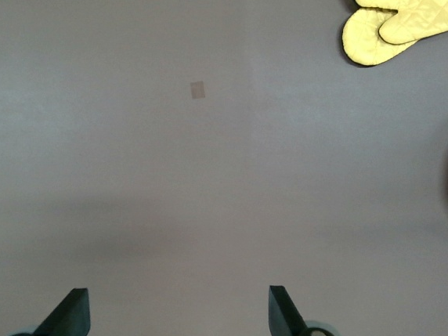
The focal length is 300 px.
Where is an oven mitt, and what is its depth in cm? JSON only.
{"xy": [365, 47], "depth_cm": 52.0}
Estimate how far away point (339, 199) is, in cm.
56.7
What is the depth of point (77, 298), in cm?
13.7
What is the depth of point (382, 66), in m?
0.537
